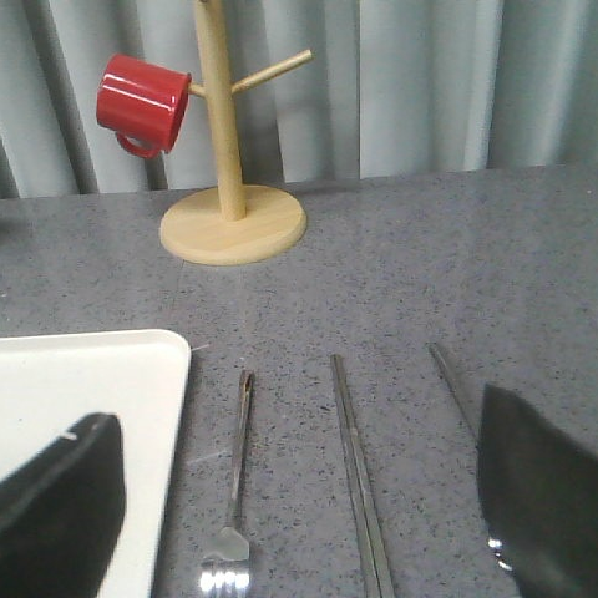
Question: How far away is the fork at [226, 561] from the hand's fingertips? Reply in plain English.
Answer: From the fingertips, the distance to the fork at [226, 561] comes to 24.6 cm.

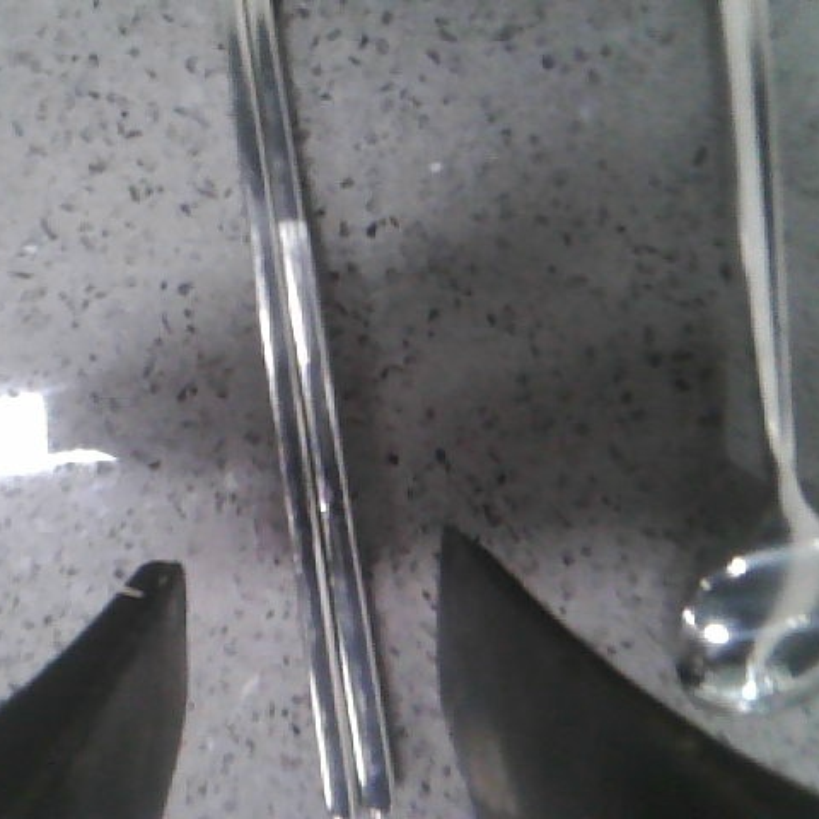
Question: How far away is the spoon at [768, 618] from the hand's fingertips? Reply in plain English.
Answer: From the fingertips, the distance to the spoon at [768, 618] comes to 9.9 cm.

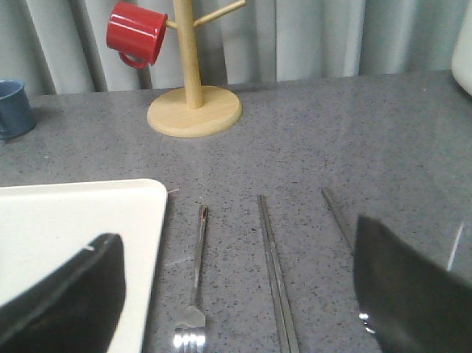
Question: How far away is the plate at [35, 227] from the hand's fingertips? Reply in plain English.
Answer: From the fingertips, the distance to the plate at [35, 227] comes to 39.1 cm.

